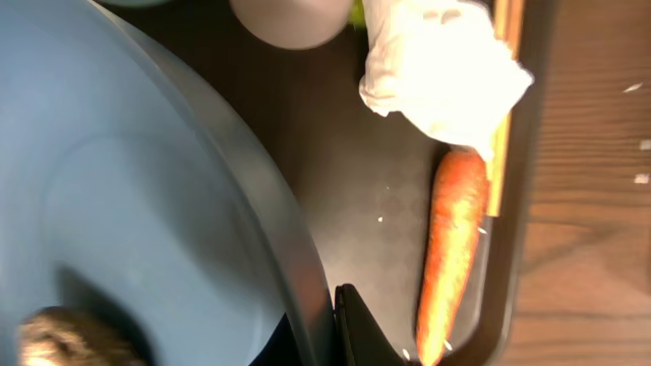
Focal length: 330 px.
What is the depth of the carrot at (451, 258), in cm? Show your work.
Real span ≈ 2.4 cm
Endpoints: (428, 256), (472, 261)
Span in the image = √((472 - 428)² + (261 - 256)²) = 44 px
Distance = focal length × real span / span in the image = 330 × 2.4 / 44 = 18.0 cm
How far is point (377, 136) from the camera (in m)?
0.201
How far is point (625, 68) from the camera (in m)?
0.206
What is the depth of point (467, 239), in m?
0.184
